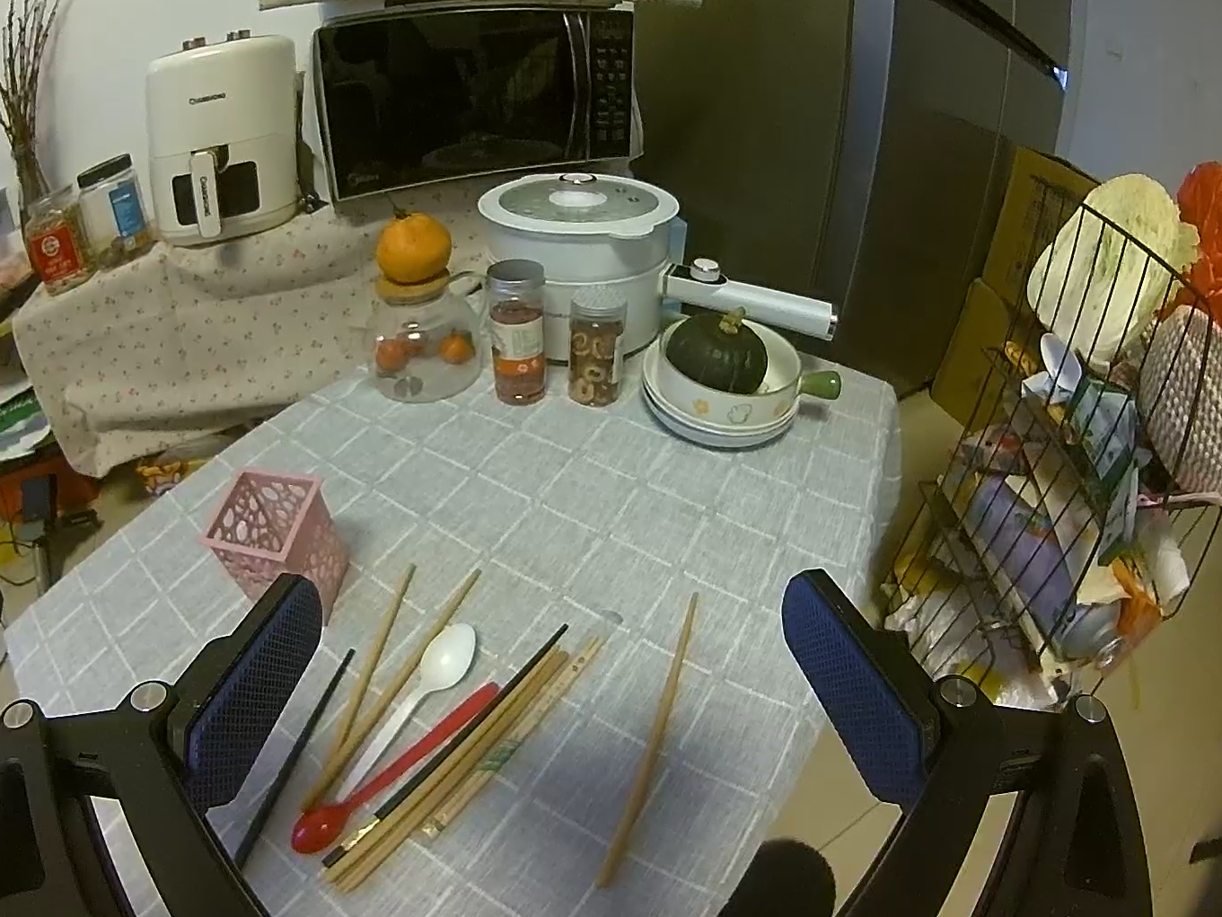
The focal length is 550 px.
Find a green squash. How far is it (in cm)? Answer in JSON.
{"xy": [718, 351], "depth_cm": 50.4}
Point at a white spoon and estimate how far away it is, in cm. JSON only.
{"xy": [449, 656], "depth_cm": 35.9}
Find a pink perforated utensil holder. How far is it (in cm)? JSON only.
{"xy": [274, 525], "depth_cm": 41.3}
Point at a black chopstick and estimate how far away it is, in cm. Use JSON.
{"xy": [284, 773], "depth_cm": 28.7}
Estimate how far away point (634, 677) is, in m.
0.362
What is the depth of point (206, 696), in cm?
6.4
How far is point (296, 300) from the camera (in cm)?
74.7
